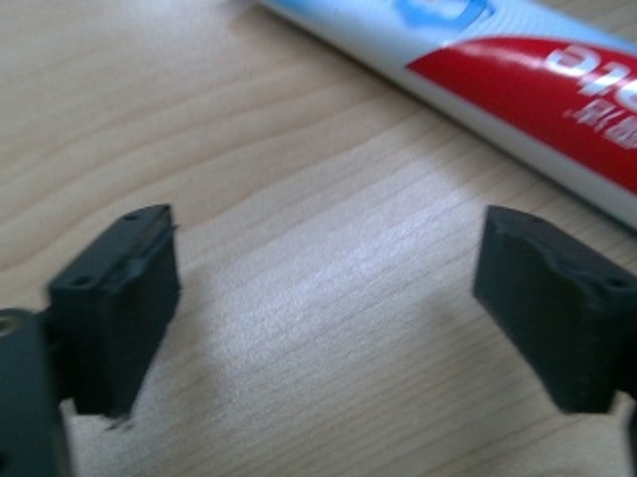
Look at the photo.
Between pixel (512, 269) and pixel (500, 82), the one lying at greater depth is pixel (500, 82).
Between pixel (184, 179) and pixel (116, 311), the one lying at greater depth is pixel (184, 179).
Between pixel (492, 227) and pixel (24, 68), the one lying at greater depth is pixel (24, 68).
